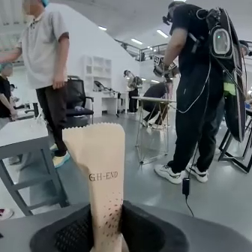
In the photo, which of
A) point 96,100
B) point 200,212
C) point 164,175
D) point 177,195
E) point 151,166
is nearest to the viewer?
point 200,212

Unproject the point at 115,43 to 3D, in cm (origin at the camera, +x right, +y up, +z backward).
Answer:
(-28.9, 295.4, -374.9)

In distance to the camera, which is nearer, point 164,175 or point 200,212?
point 200,212

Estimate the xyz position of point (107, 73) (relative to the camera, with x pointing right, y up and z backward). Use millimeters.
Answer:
(-572, 1738, -3664)

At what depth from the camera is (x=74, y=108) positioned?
192.6cm

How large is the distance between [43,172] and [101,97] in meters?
2.939

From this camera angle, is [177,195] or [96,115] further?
[96,115]

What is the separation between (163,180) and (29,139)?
109.3 cm

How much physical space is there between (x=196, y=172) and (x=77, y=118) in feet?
6.944

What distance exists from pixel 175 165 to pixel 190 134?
291 mm

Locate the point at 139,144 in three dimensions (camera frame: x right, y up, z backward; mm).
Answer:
(194, -265, -1644)

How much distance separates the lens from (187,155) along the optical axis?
79.8cm

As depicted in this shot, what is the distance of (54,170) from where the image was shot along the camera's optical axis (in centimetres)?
66.6

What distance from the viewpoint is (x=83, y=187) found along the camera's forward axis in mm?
777

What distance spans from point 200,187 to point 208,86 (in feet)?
2.695

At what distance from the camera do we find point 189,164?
1134mm

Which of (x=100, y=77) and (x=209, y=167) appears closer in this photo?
(x=209, y=167)

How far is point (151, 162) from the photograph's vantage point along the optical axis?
1.215m

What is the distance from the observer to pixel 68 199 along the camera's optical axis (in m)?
0.649

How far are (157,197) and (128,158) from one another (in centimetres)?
58.4

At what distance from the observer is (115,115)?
3.717 metres

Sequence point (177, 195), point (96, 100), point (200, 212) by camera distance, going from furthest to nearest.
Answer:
1. point (96, 100)
2. point (177, 195)
3. point (200, 212)

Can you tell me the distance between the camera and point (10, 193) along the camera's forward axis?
1.512 feet
